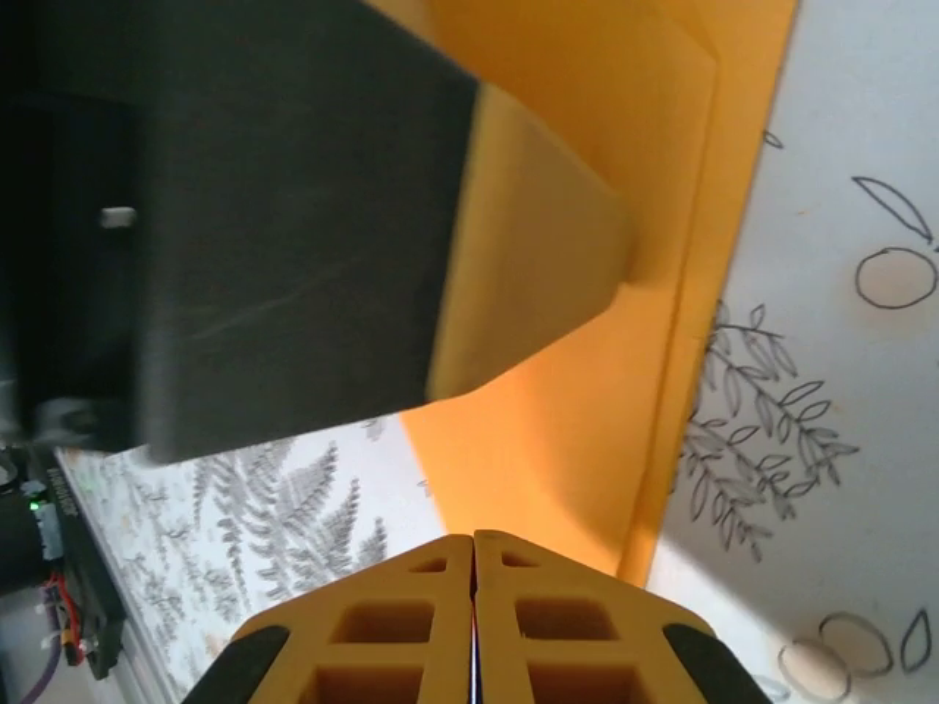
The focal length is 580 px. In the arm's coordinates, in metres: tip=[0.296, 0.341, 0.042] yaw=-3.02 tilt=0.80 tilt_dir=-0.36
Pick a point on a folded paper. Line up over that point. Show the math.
Folded paper: at (589, 426)
Where the gripper would land: (564, 513)
Gap right in the picture ~ 0.006 m
Gap up in the picture ~ 0.018 m
Picture right, in the arm's axes = (cos(yaw), sin(yaw)) = (cos(-3.02), sin(-3.02)) = (-0.993, -0.121)
Picture up, in the arm's axes = (-sin(yaw), cos(yaw)) = (0.121, -0.993)
Move = gap right * picture right + gap up * picture up = 0.006 * (-0.993, -0.121) + 0.018 * (0.121, -0.993) = (-0.004, -0.019) m
New position = tip + move = (0.296, 0.341) + (-0.004, -0.019) = (0.292, 0.322) m
Distance to move = sqrt((-0.004)**2 + (-0.019)**2) = 0.019 m
Lined up to begin with (within 0.02 m)? 0.019 < 0.02, so yes
